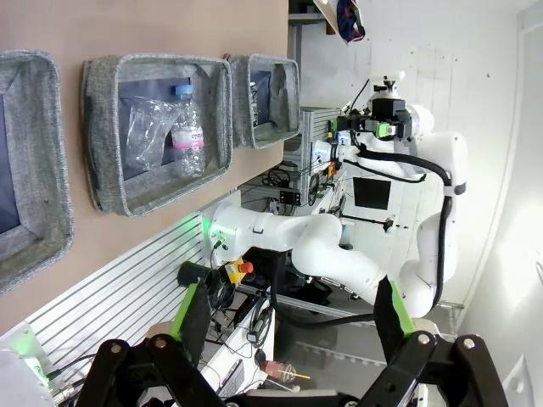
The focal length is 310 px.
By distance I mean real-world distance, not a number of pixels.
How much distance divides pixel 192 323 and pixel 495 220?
389.5cm

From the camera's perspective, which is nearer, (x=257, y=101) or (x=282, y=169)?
(x=257, y=101)

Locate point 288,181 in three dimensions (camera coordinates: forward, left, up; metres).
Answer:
(2.125, -0.091, 0.184)

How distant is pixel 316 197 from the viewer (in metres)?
2.207

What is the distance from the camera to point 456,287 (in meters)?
3.422

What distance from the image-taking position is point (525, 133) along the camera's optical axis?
2.417m

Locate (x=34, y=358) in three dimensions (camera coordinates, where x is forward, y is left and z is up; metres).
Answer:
(0.406, 0.464, -0.288)

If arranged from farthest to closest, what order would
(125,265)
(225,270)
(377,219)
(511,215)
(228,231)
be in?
1. (377,219)
2. (511,215)
3. (225,270)
4. (228,231)
5. (125,265)

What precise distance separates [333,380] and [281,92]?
2.714m

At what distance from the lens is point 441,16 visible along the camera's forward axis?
8.506 feet

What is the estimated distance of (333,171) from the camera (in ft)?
7.353

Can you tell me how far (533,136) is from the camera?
7.344 ft

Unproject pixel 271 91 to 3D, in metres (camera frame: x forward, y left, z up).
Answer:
(0.868, 0.014, 0.348)

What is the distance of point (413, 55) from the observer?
2879 mm

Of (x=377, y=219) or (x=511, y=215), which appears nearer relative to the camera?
(x=511, y=215)

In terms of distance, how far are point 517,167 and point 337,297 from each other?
2.628m

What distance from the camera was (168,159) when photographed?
0.544 meters

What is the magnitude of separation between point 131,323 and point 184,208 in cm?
35.7

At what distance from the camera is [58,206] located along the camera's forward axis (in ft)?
0.951

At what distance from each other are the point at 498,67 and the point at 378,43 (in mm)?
1422

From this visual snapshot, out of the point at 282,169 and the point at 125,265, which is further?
the point at 282,169

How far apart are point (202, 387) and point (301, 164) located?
6.153ft

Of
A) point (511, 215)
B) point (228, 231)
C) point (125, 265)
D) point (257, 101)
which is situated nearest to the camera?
point (125, 265)
